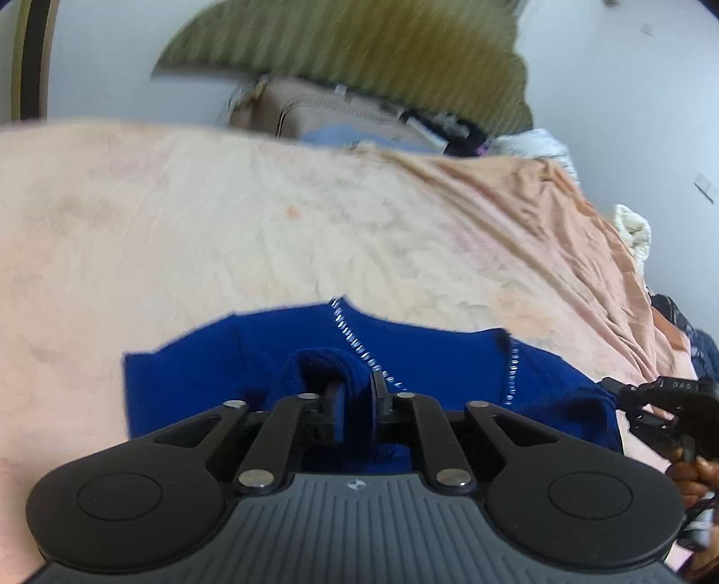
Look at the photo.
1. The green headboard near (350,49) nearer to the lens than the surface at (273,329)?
no
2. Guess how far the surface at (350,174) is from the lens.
Around 496 millimeters.
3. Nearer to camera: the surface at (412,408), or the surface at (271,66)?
Closer: the surface at (412,408)
